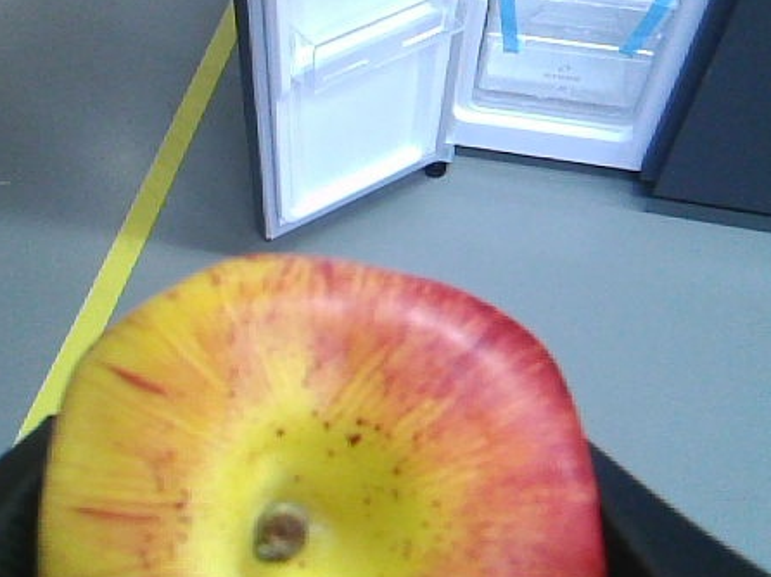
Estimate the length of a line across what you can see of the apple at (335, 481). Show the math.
Actual span ≈ 5.9 cm
Edges: (45, 481), (595, 481)
Apparent span = 595 − 45 = 550 px
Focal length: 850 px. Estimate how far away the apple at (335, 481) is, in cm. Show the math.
Distance = focal length × actual span / apparent span = 850 × 5.9 / 550 = 9.1 cm
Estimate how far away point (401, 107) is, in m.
1.427
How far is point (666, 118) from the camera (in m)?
1.469
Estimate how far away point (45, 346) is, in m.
1.409
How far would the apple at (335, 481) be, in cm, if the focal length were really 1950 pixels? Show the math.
Distance = focal length × actual span / apparent span = 1950 × 5.9 / 550 = 20.9 cm
